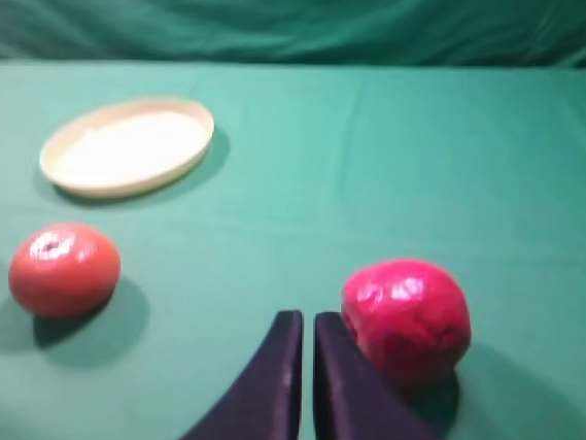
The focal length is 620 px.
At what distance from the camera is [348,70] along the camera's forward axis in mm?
612

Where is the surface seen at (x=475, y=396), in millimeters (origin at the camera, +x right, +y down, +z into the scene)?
(91, 88, 312)

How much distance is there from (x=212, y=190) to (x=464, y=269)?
0.193 meters

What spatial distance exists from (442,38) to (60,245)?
18.93 inches

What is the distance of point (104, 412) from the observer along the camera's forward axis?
0.325m

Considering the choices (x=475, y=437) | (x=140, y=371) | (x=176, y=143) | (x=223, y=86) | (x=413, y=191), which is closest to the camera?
(x=475, y=437)

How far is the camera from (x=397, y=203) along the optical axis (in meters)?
0.437

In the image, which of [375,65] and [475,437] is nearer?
[475,437]

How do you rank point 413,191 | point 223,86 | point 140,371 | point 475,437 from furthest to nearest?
1. point 223,86
2. point 413,191
3. point 140,371
4. point 475,437

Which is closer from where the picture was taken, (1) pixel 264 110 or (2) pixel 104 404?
(2) pixel 104 404

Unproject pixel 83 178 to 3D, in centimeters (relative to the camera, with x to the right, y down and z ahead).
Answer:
(-16.5, -3.2, 49.7)

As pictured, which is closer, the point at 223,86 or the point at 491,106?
the point at 491,106

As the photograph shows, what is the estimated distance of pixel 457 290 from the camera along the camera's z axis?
0.292 meters

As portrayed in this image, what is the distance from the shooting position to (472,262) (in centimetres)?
38.4

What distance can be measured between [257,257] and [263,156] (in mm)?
121

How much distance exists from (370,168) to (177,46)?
1.366 ft

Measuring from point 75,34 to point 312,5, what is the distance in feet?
0.999

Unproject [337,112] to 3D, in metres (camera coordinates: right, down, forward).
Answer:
(0.038, -0.093, 0.545)

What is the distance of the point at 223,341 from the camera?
351mm

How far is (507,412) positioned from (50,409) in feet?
0.762

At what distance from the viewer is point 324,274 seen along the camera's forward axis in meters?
0.386

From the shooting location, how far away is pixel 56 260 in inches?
13.63

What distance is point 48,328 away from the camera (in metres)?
0.371
